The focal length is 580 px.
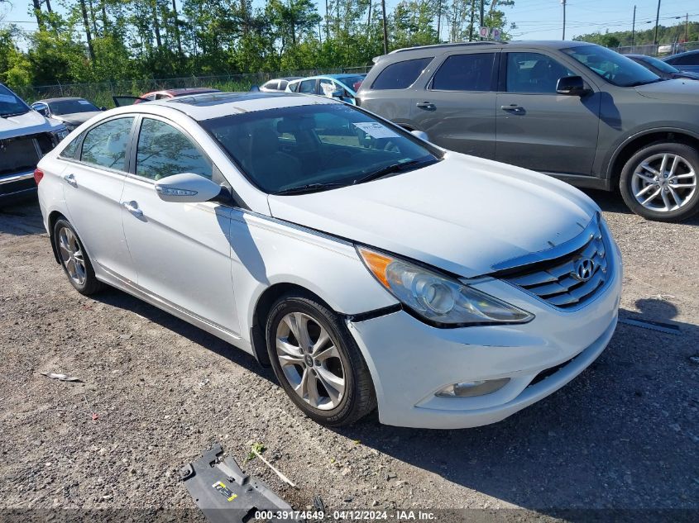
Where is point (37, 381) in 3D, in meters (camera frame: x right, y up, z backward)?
(-2.00, -0.77, -3.74)

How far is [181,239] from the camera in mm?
3455

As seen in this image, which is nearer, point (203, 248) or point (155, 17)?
point (203, 248)

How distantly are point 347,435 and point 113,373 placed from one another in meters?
1.71

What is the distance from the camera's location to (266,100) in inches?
159

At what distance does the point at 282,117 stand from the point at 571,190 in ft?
6.14

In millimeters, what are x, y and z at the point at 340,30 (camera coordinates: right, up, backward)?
(-733, 18648, -46812)

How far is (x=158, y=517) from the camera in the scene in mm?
2527

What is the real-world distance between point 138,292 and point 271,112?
156 cm

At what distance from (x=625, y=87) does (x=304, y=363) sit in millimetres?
4879

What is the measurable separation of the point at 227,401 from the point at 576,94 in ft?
15.9

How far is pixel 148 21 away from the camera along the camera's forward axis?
130 ft

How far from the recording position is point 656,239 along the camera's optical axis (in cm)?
537

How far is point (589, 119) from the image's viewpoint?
6.04m

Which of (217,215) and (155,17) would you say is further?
(155,17)

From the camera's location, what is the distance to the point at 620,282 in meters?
3.04

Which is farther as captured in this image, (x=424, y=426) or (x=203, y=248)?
(x=203, y=248)

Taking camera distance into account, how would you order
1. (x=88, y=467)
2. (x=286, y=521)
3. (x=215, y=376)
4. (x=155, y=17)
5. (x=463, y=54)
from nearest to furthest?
(x=286, y=521)
(x=88, y=467)
(x=215, y=376)
(x=463, y=54)
(x=155, y=17)

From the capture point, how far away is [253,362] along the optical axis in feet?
12.3

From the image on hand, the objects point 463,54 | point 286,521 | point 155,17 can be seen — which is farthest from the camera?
point 155,17

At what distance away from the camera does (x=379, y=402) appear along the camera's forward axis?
263 centimetres

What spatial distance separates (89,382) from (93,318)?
1.08 metres

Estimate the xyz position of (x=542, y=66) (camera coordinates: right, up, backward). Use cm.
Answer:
(215, 217, -648)
